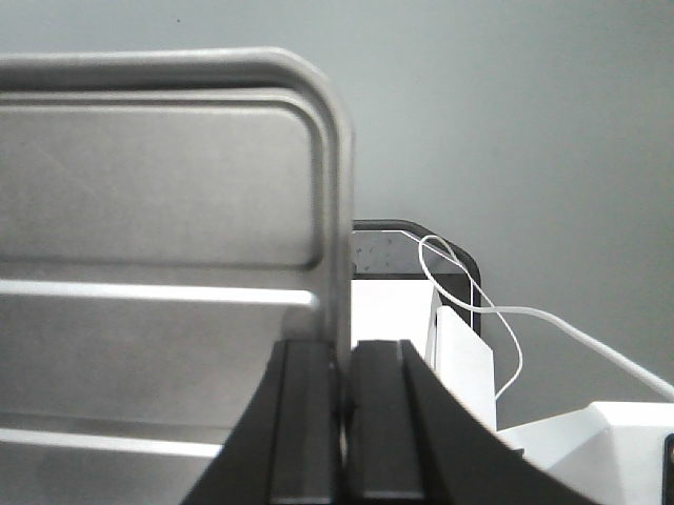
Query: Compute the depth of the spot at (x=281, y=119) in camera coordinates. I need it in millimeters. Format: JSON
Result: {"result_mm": 116}
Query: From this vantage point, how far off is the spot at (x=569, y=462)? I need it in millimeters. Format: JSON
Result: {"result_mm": 352}
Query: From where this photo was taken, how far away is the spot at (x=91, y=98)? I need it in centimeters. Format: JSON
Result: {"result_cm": 12.1}
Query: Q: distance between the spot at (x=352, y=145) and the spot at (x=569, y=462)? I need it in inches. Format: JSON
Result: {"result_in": 13.0}
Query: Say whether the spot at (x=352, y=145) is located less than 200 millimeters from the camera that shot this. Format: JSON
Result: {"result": true}
